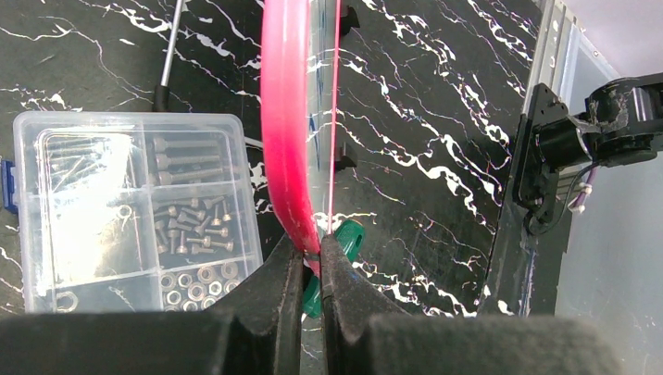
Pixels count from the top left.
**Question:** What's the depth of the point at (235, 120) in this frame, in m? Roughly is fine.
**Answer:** about 0.27 meters

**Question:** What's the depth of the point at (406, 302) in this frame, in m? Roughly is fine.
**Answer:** about 0.38 meters

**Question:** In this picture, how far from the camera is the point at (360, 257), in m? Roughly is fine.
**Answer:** about 0.36 meters

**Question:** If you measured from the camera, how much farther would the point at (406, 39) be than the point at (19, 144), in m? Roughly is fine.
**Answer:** about 0.25 meters

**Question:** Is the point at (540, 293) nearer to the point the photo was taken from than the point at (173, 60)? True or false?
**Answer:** false

